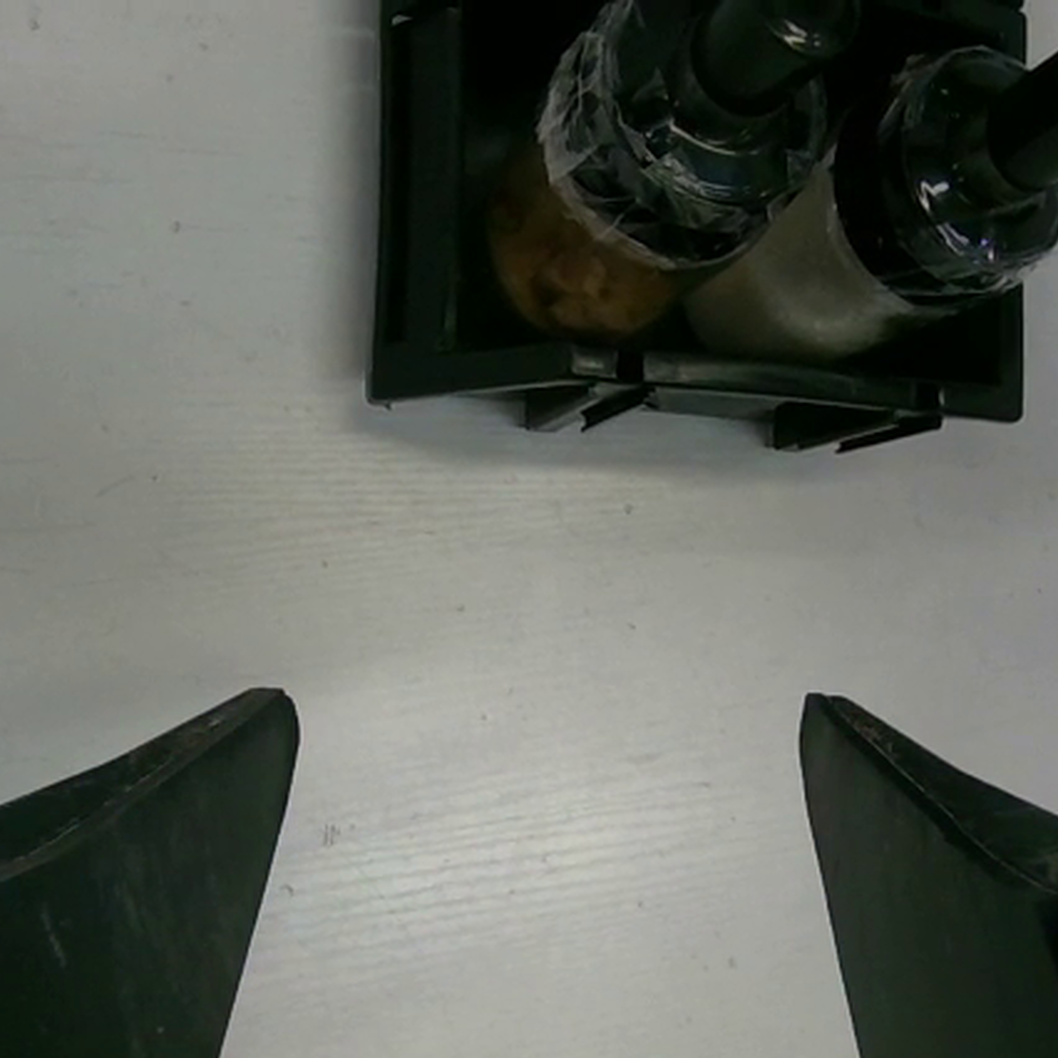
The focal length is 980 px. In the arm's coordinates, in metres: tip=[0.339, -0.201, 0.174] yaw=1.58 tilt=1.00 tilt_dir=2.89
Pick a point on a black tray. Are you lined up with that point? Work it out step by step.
Black tray: at (465, 63)
Spot straight below the gripper: (372, 693)
Error right in the image ≈ 0.013 m
Error up in the image ≈ 0.171 m
Image right, in the arm's axes = (cos(yaw), sin(yaw)) = (cos(1.58), sin(1.58)) = (-0.009, 1.000)
Image up, in the arm's axes = (-sin(yaw), cos(yaw)) = (-1.000, -0.009)
Move = error right × image right + error up × image up = 0.013 × (-0.009, 1.000) + 0.171 × (-1.000, -0.009) = (-0.171, 0.011) m
New position = tip + move = (0.339, -0.201) + (-0.171, 0.011) = (0.168, -0.190) m
Distance to move = √((-0.171)² + 0.011²) = 0.171 m
Lined up (within 0.02 m)? 0.171 ≥ 0.02, so no
